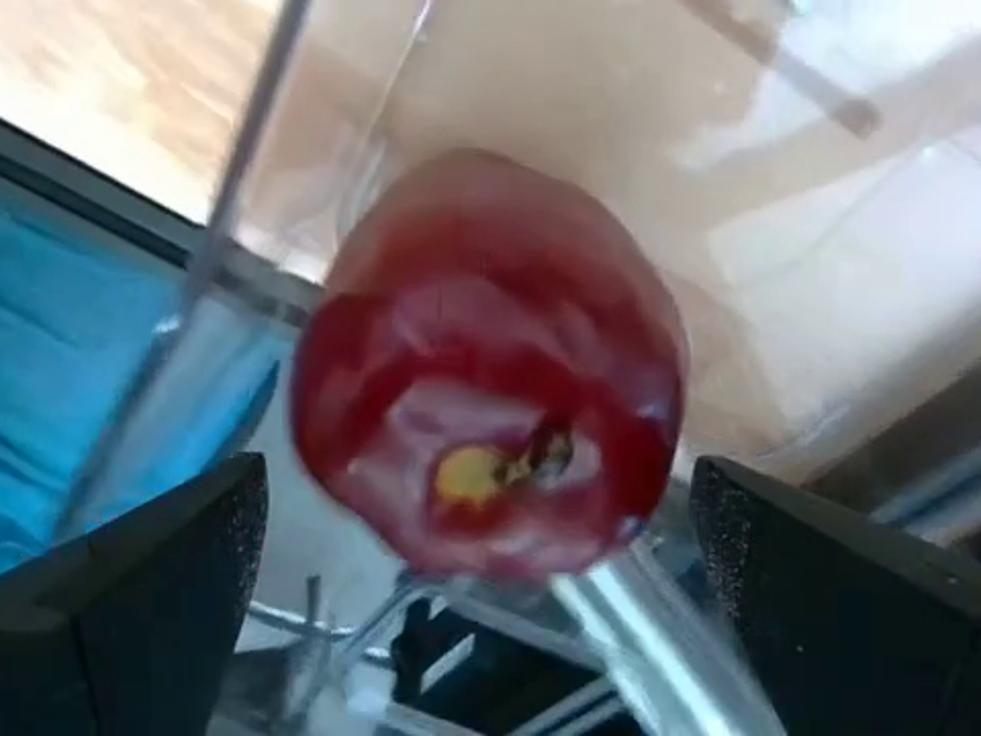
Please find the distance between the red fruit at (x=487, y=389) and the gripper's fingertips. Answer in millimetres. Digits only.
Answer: 22
